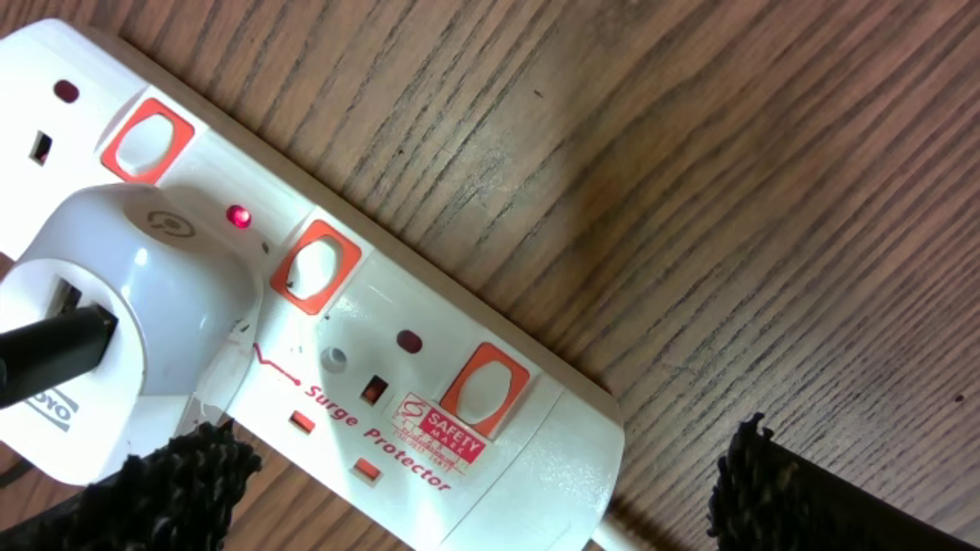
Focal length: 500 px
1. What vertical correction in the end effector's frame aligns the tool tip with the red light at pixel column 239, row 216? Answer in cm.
Move 3.1 cm up.
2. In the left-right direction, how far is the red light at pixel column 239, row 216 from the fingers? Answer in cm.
Approximately 6.4 cm to the left.
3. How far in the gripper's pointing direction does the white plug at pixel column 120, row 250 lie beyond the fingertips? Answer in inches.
Looks like 0.7 in.
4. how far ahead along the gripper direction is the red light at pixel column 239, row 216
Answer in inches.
Still 2.0 in.
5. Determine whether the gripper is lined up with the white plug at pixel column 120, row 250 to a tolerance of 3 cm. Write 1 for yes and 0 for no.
0
